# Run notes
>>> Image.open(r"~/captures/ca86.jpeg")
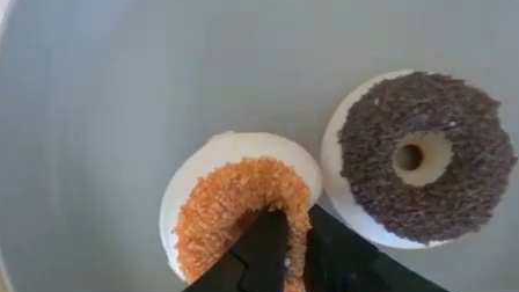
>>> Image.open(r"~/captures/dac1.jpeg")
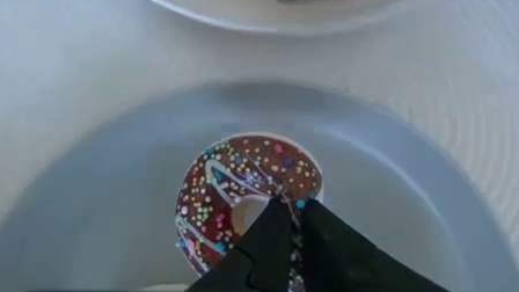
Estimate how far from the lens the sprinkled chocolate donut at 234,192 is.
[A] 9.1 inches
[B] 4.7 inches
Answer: B
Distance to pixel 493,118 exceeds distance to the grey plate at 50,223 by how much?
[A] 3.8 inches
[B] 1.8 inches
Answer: B
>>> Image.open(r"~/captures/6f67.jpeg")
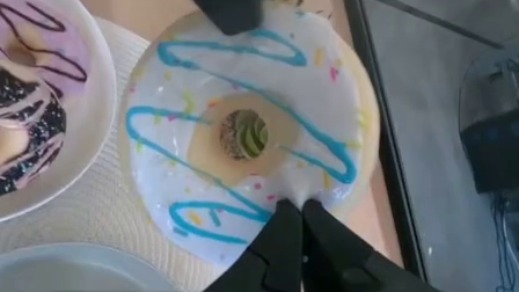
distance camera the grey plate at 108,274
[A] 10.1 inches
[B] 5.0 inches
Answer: A
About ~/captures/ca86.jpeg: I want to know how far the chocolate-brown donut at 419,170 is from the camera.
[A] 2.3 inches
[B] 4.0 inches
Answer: B
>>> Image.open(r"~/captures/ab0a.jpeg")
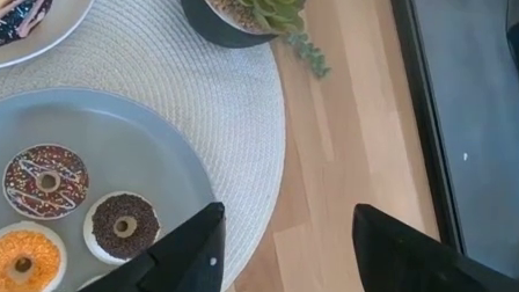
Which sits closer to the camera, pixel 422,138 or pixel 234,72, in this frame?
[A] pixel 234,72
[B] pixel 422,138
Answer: A
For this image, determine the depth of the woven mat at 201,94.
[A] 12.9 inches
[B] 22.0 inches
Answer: A
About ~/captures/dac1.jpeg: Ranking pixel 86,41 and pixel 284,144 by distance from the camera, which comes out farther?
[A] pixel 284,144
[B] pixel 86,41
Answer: B
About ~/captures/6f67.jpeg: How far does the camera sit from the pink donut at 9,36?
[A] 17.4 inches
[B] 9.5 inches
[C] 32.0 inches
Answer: B
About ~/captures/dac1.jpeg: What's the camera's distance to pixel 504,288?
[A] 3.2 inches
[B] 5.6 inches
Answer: B
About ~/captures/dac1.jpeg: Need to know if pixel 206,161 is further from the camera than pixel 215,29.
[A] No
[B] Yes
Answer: A
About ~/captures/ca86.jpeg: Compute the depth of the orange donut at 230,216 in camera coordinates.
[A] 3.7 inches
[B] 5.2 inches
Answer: A
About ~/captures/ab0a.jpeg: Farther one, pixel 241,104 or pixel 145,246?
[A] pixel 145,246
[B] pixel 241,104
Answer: B
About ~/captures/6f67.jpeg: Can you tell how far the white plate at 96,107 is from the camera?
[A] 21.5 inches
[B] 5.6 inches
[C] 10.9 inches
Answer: C
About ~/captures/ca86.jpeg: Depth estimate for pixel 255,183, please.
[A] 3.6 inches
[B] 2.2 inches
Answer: A
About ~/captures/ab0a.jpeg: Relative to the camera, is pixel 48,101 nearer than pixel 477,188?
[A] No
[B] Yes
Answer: B
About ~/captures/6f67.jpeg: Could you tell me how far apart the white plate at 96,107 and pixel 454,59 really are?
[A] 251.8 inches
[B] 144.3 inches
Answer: B
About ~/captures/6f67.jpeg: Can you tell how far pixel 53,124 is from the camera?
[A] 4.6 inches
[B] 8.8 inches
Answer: B
